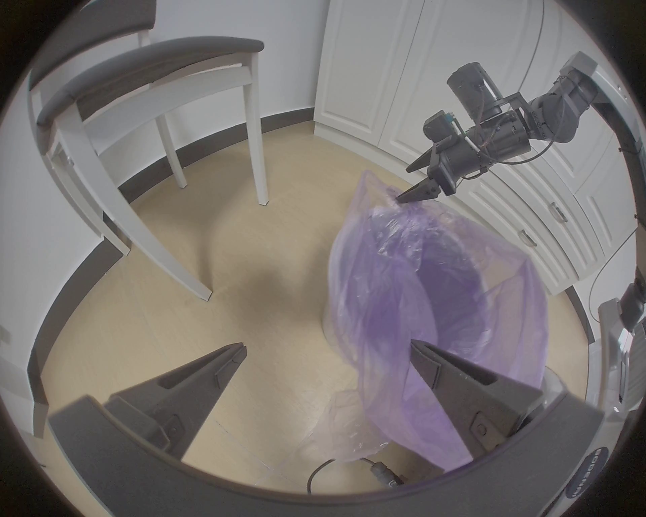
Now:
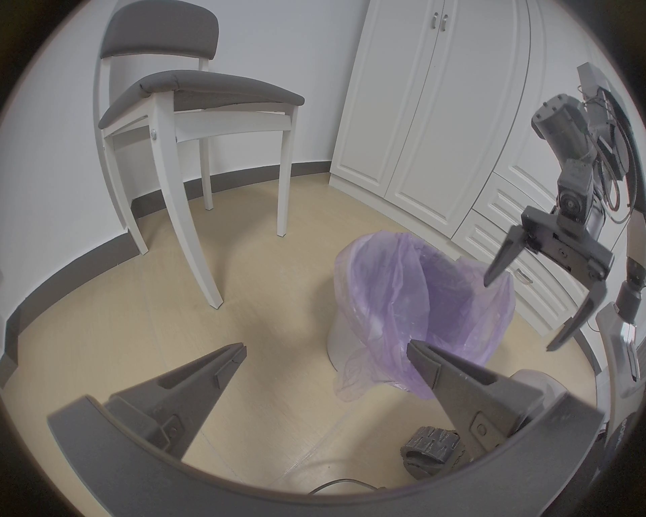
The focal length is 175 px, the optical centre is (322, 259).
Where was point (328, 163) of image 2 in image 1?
[311, 109]
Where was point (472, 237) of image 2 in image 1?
[476, 192]
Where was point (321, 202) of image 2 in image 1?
[306, 157]
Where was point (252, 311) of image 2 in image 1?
[243, 298]
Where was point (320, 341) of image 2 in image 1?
[315, 320]
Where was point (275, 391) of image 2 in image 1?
[277, 376]
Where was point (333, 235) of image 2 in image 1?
[322, 196]
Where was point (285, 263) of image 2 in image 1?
[271, 236]
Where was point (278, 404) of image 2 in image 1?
[282, 388]
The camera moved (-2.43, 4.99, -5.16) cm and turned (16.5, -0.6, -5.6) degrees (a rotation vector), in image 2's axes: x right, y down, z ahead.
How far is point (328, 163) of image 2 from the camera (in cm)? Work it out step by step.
In image 1: (311, 109)
Lens distortion: too large to triangulate
Depth ≈ 125.9 cm
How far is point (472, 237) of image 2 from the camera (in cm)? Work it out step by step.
In image 1: (476, 192)
Lens distortion: too large to triangulate
Depth ≈ 63.4 cm
